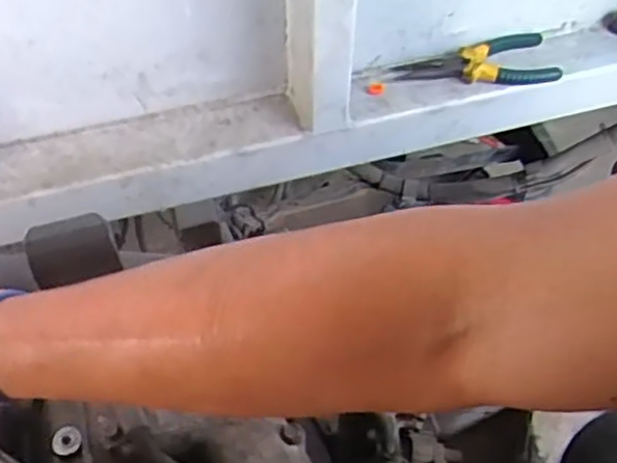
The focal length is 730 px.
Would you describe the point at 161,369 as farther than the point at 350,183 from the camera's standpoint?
No

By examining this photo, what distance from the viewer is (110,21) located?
0.695m

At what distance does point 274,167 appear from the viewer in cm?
81.5

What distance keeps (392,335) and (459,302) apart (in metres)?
0.028

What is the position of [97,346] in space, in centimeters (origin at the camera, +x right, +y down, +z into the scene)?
(-8.9, 4.8, 30.9)

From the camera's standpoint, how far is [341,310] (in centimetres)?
27.2

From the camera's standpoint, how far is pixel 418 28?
0.805 m

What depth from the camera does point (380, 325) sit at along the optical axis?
0.274m

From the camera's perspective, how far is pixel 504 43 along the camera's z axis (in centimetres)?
84.9

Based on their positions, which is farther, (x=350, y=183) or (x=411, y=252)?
(x=350, y=183)

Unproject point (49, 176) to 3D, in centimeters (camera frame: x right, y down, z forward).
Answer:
(-26.6, -5.6, 75.3)

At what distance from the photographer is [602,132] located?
1016 millimetres

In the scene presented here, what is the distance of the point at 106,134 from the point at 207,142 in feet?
0.357

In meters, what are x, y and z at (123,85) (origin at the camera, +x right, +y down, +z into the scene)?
(-0.191, -0.150, 0.756)

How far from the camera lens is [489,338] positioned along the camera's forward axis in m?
0.272

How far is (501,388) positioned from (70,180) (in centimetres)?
57.8

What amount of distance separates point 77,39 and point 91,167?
0.132m

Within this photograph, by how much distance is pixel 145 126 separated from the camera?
79.8 cm

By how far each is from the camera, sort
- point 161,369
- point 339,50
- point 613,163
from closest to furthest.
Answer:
1. point 161,369
2. point 339,50
3. point 613,163

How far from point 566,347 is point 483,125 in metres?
0.633

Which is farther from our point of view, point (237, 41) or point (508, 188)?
point (508, 188)

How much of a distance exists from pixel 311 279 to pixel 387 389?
0.195 feet

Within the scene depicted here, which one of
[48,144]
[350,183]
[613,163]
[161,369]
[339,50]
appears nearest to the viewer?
[161,369]
